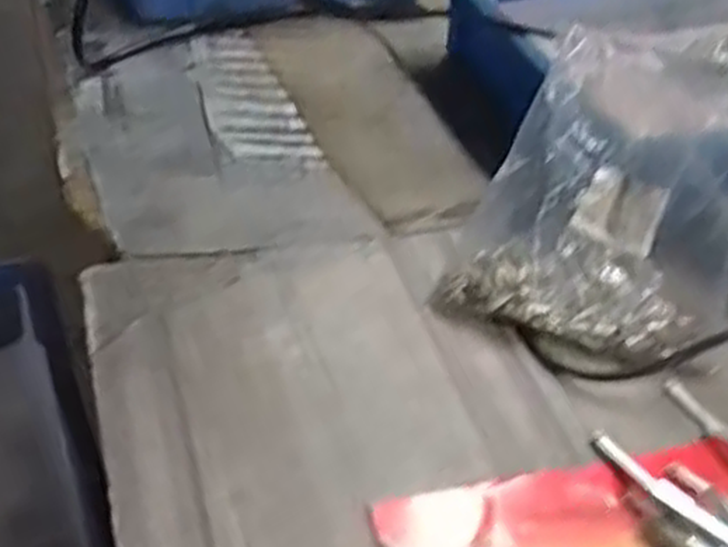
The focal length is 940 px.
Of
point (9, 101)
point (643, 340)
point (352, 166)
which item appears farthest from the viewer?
point (9, 101)

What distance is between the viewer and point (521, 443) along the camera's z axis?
0.46 metres

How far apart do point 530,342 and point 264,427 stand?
154mm

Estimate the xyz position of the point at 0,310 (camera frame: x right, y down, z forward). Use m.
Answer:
(-0.251, 0.026, 0.646)

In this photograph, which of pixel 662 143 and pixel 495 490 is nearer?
pixel 495 490

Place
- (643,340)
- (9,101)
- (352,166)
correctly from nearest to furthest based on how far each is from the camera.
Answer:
1. (643,340)
2. (352,166)
3. (9,101)

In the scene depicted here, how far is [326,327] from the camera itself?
49.9cm

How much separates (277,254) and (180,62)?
9.08 inches

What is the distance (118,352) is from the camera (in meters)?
0.47

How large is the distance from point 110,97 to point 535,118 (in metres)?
0.30

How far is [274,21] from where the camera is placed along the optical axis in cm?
75.1

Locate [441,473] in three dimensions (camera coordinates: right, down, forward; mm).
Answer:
(36, 93, 439)

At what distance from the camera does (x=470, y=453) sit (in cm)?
45.0

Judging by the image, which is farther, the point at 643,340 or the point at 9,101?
the point at 9,101

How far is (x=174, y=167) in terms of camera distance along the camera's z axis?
589 millimetres

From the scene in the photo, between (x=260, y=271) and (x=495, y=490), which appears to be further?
(x=260, y=271)

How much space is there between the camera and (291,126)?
647 mm

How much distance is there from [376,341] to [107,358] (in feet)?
0.45

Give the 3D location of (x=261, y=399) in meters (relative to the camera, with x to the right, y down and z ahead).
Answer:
(-0.050, 0.061, 0.458)

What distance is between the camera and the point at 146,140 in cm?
61.7

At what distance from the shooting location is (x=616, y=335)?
50.6 centimetres

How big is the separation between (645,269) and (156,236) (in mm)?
277

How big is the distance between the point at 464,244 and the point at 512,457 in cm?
14.0
